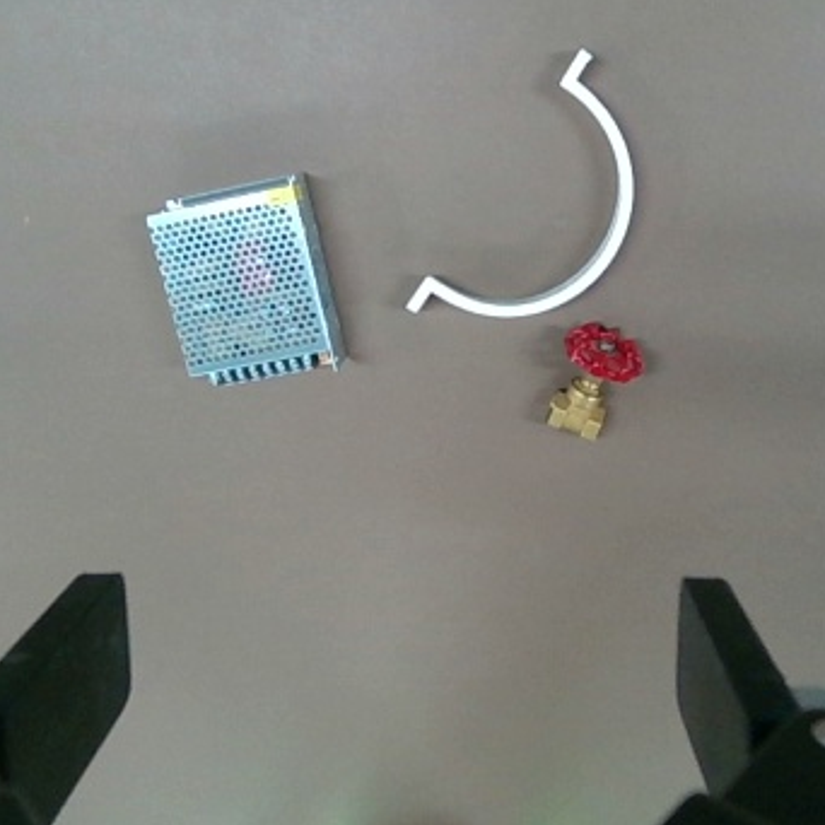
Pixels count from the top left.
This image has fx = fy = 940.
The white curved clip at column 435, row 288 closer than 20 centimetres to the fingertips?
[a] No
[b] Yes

[a]

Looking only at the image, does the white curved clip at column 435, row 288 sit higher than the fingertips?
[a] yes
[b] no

[a]

